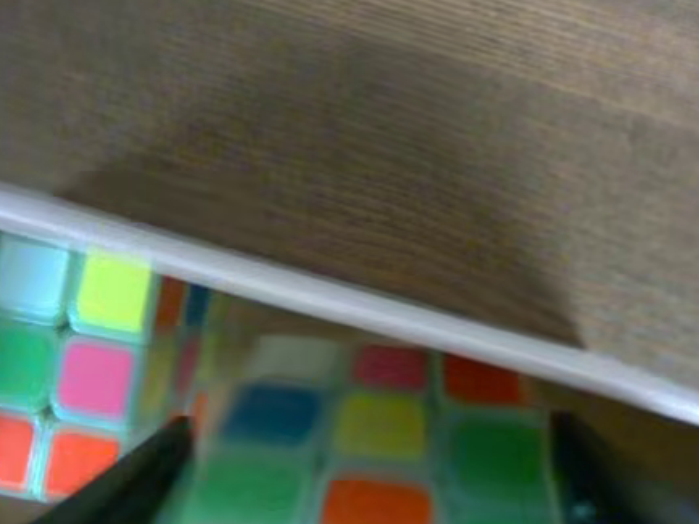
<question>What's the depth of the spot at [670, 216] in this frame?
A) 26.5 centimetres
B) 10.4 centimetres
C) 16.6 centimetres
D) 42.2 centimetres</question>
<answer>C)</answer>
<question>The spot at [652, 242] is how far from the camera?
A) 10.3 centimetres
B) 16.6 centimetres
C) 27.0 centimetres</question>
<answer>B)</answer>
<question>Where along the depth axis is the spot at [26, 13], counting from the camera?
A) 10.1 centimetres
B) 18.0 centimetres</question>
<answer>B)</answer>
